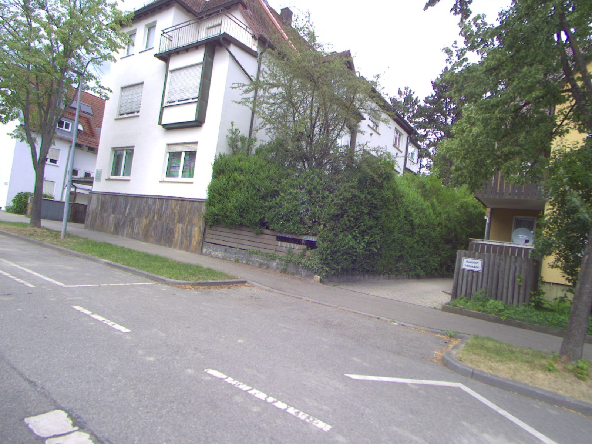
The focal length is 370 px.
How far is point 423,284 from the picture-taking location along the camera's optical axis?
15.1 metres

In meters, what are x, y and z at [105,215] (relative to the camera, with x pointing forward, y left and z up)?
(18.92, 9.61, 0.28)

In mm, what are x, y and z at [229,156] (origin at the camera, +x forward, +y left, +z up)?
(14218, 2535, 2406)

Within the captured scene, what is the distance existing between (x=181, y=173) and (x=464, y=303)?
1220 cm

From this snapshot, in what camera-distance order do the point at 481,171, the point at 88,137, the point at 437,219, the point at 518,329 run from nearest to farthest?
1. the point at 481,171
2. the point at 518,329
3. the point at 437,219
4. the point at 88,137

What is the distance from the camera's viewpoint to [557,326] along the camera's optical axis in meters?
7.37

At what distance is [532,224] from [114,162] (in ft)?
69.6

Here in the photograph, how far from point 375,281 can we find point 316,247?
3443 millimetres

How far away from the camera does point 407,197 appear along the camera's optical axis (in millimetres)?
15832

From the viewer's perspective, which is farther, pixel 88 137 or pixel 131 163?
pixel 88 137

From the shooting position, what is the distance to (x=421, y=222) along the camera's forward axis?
17.3 meters

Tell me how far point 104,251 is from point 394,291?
9171mm

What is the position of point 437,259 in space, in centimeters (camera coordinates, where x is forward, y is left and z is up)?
(1980, -782, -201)

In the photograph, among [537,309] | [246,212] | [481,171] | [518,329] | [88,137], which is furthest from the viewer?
[88,137]

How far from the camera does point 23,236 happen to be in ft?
45.5

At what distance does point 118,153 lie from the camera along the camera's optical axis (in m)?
20.9

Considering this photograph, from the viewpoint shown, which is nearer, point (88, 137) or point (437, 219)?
point (437, 219)

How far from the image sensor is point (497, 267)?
29.6 feet

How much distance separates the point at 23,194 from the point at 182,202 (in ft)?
75.3

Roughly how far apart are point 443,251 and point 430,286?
7.26m

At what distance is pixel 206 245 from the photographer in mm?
14056

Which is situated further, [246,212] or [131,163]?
[131,163]

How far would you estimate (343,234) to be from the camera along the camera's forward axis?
37.7 feet
